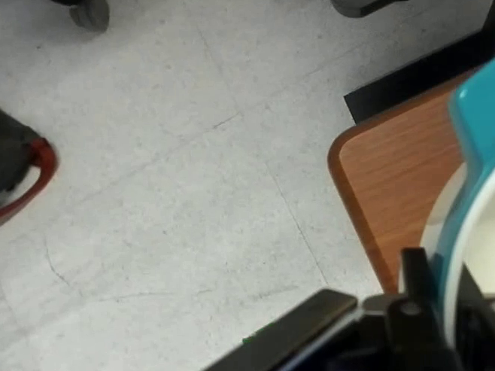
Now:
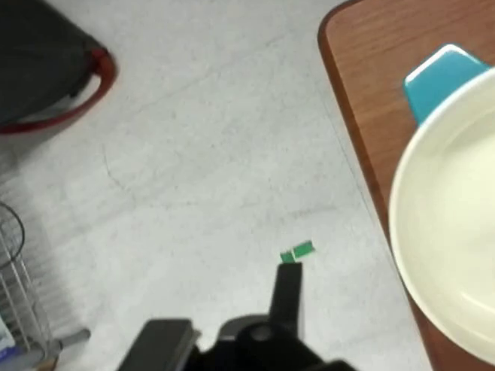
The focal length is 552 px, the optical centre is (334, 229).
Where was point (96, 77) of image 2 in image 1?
[35, 169]
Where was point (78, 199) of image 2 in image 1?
[18, 298]
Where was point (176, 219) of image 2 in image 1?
[129, 311]
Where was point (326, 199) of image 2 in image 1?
[287, 277]
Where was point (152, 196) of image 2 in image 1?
[101, 289]
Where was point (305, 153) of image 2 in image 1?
[262, 233]
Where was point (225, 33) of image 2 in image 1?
[171, 119]
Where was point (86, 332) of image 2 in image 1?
out of view
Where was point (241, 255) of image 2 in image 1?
[202, 343]
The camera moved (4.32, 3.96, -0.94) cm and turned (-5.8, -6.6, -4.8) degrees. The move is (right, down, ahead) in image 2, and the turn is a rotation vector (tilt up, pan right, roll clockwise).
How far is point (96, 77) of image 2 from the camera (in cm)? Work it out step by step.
In image 1: (35, 169)
Lens distortion: small
Without the rotation = (35, 169) rotated by (5.8, 6.6, 4.8) degrees = (116, 95)
Parallax in x = 116 - 96 = 20 px
Pixels from centre = 116 - 334 = -218 px
Depth = (focal length * move right - pixels from centre * move ahead) / parallax = (552 * 4.32 - (-218) * (-0.94)) / 20 = (2384.64 - 204.92) / 20 = 2179.72 / 20 = 109.0 cm
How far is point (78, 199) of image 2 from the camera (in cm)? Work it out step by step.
In image 1: (18, 298)
Lens distortion: small
Without the rotation = (18, 298) rotated by (5.8, 6.6, 4.8) degrees = (97, 217)
Parallax in x = 97 - 78 = 19 px
Pixels from centre = 97 - 334 = -237 px
Depth = (focal length * move right - pixels from centre * move ahead) / parallax = (552 * 4.32 - (-237) * (-0.94)) / 19 = (2384.64 - 222.78) / 19 = 2161.86 / 19 = 113.8 cm
